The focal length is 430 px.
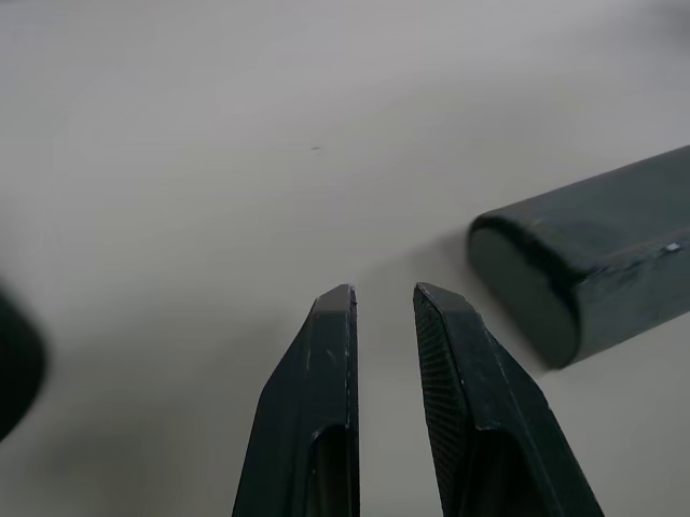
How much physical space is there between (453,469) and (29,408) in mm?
131

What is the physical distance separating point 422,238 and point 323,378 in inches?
4.44

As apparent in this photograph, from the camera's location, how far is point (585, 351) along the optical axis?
0.132 m

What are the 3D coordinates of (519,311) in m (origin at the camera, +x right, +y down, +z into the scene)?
(0.059, 0.018, 0.144)

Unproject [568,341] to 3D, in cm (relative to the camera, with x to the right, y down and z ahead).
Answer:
(6.8, 2.5, 12.9)

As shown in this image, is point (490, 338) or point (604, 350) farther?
point (604, 350)

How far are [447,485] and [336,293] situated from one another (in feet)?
0.132

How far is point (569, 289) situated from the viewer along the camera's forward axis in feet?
0.401

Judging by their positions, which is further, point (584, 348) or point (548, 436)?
point (584, 348)

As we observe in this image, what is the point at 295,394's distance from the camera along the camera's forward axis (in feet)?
0.207

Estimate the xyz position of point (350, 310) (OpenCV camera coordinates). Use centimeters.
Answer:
(0.1, 1.0, 8.3)

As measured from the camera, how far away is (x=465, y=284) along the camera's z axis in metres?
0.156

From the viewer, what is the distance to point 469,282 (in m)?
0.157

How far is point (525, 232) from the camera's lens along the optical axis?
0.137 meters

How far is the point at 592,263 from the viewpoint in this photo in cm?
12.3

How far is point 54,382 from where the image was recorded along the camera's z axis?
13.5 centimetres

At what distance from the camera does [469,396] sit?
0.061 m

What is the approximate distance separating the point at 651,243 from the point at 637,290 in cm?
1.5

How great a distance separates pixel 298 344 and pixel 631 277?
0.107 metres

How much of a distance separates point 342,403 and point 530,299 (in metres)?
0.098
